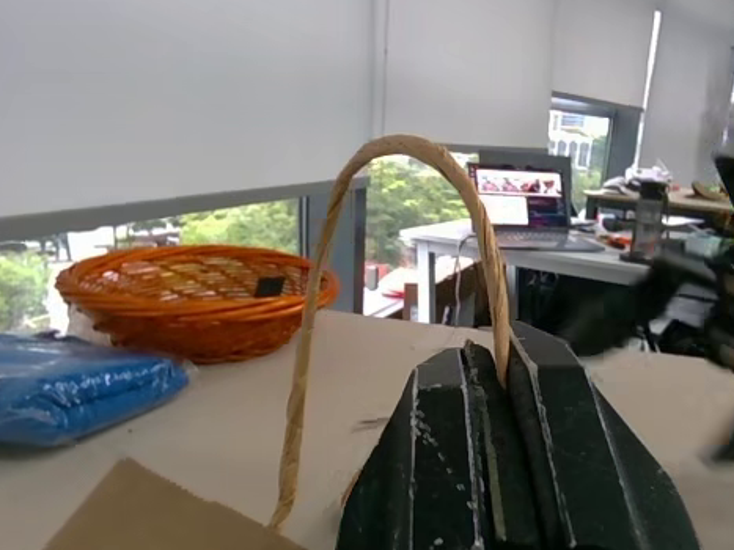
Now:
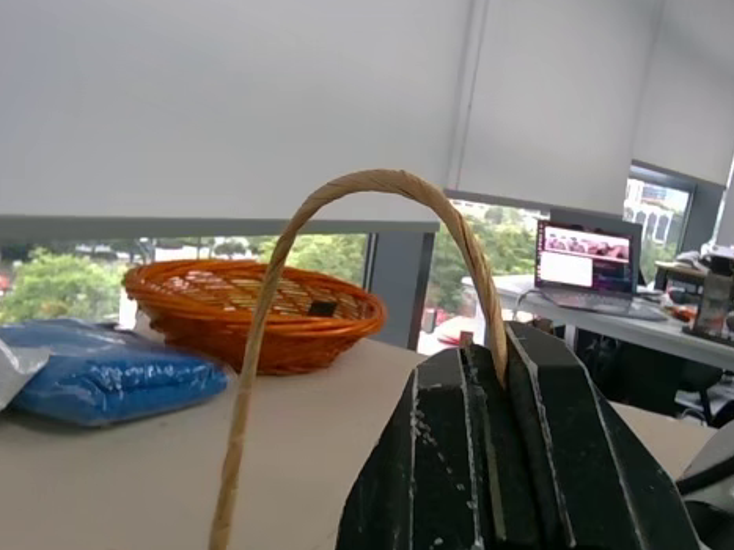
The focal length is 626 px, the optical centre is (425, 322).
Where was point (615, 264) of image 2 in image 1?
[548, 200]
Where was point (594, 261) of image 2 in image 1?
[528, 199]
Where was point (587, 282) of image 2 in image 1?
[523, 220]
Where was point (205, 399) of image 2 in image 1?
[168, 398]
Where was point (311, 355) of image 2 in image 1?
[269, 336]
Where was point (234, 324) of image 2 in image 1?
[186, 316]
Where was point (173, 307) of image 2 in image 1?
[117, 306]
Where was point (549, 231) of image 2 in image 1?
[481, 174]
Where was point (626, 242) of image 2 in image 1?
[557, 177]
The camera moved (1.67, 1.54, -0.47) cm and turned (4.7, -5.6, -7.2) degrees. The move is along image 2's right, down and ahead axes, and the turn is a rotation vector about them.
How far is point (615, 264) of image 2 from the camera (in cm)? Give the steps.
Same point in image 1: (548, 200)
Lens distortion: small
Corrected for the turn = (548, 200) rotated by (-4.7, 5.6, 7.2) degrees = (622, 270)
Parallax in x = 622 − 615 = 7 px, too small to triangulate
Depth by eye ≈ 163.3 cm
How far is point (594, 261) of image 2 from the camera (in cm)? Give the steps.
Same point in image 1: (528, 199)
Lens distortion: small
Corrected for the turn = (528, 199) rotated by (-4.7, 5.6, 7.2) degrees = (602, 267)
Parallax in x = 602 − 594 = 8 px, too small to triangulate
Depth by eye ≈ 162.1 cm
